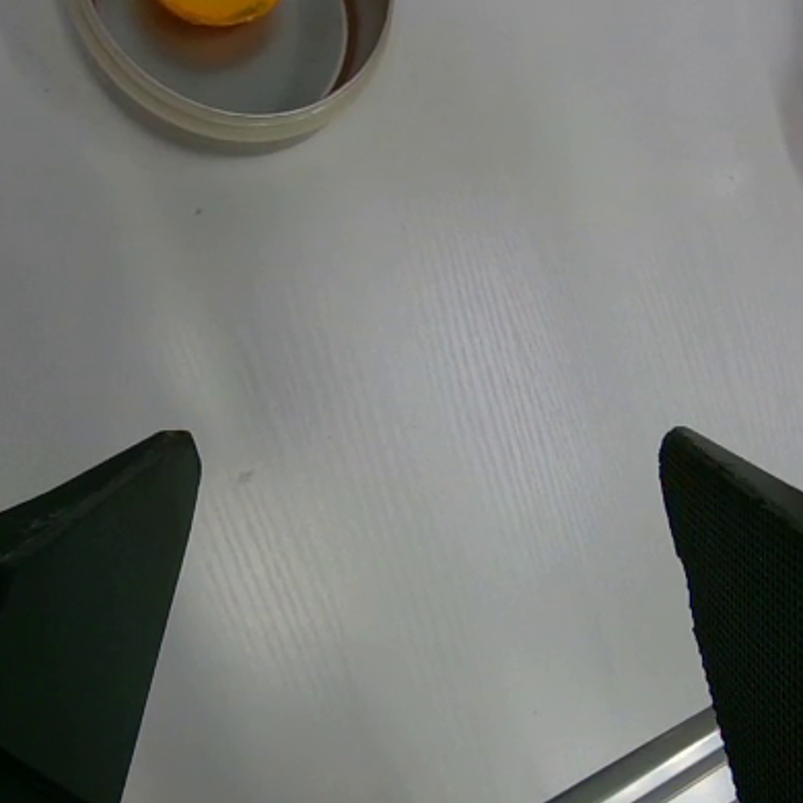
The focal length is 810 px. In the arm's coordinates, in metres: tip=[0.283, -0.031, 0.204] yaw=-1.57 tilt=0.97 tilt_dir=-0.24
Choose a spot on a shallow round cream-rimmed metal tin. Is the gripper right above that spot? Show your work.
Shallow round cream-rimmed metal tin: pixel (252, 87)
Going straight down, the gripper lands at: (276, 419)
Gap right in the image ~ -0.013 m
Gap up in the image ~ 0.133 m
Image right, in the arm's axes = (cos(yaw), sin(yaw)) = (cos(-1.57), sin(-1.57)) = (0.001, -1.000)
Image up, in the arm's axes = (-sin(yaw), cos(yaw)) = (1.000, 0.001)
Move = gap right * image right + gap up * image up = -0.013 * (0.001, -1.000) + 0.133 * (1.000, 0.001) = (0.133, 0.013) m
Target = tip + move = (0.283, -0.031) + (0.133, 0.013) = (0.416, -0.018) m
Length of the move = sqrt(0.133**2 + 0.013**2) = 0.134 m
Lined up (within 0.02 m)? 0.134 >= 0.02, so no
